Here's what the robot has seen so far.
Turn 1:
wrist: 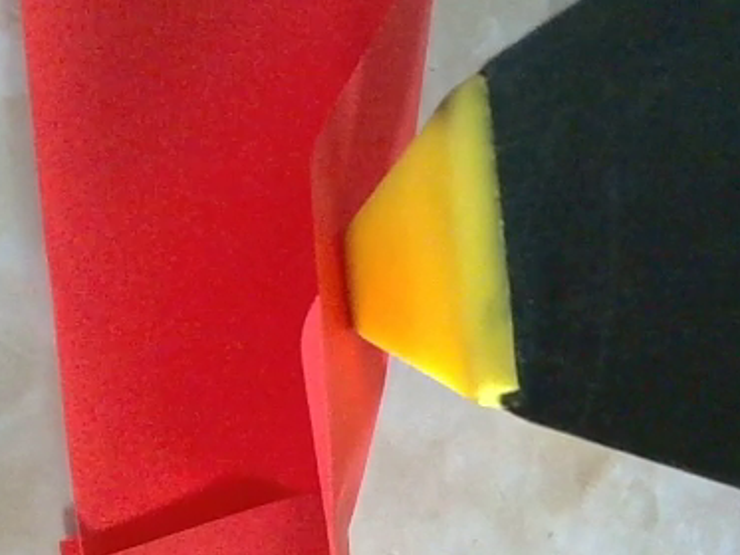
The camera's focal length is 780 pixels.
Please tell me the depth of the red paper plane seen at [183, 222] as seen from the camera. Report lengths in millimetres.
126
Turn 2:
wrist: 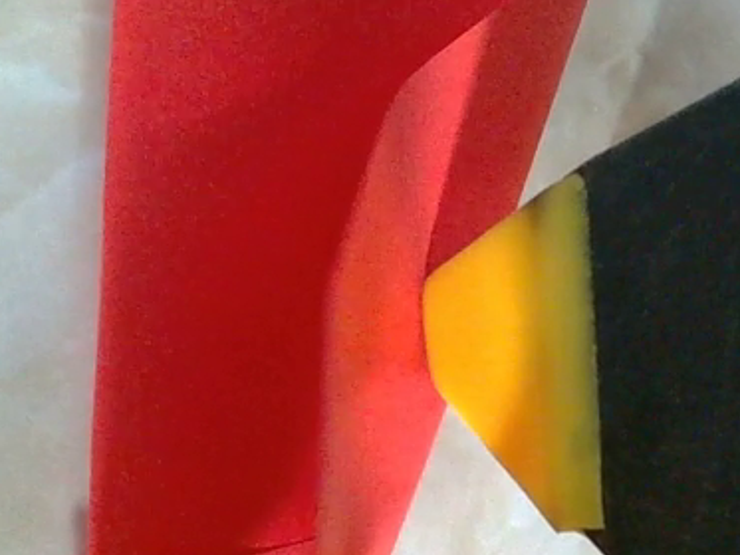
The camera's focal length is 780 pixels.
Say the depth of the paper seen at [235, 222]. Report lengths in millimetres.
101
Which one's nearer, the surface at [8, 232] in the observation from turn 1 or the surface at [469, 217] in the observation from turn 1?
surface at [469, 217] in the observation from turn 1
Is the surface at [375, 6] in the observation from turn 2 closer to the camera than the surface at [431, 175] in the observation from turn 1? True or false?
False
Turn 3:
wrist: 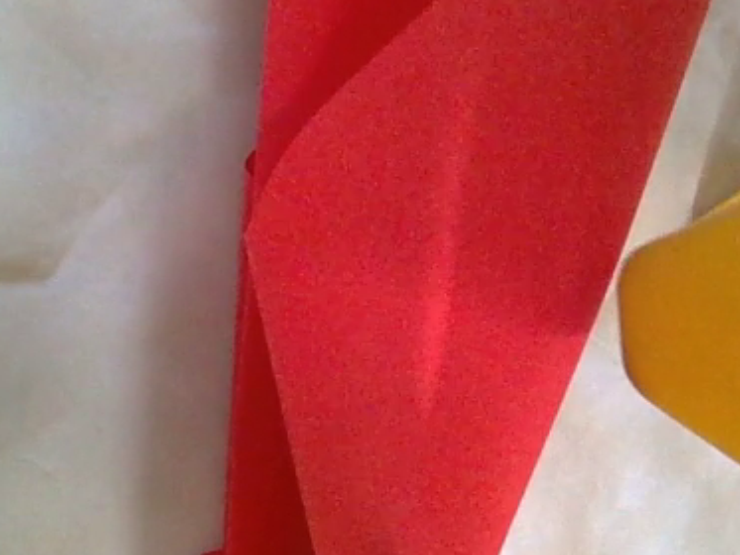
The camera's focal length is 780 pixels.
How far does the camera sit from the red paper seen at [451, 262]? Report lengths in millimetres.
98
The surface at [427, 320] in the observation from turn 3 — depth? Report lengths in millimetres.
96
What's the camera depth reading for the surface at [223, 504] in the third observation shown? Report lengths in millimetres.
83
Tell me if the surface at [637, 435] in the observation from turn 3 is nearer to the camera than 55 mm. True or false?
False
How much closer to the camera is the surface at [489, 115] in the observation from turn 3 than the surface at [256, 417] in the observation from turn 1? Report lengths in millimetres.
28
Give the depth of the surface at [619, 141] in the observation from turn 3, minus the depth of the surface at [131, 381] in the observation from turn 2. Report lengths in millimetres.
26
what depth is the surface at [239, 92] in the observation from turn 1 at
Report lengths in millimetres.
134
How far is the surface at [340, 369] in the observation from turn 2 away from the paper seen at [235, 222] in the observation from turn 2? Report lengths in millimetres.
26
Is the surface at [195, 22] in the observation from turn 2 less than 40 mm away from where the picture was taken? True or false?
False
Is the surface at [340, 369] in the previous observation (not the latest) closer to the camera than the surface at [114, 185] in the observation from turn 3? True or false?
False
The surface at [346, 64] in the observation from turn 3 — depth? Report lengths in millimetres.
91
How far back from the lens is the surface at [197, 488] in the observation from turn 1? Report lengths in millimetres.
123
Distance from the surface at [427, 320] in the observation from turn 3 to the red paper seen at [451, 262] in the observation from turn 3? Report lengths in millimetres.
8
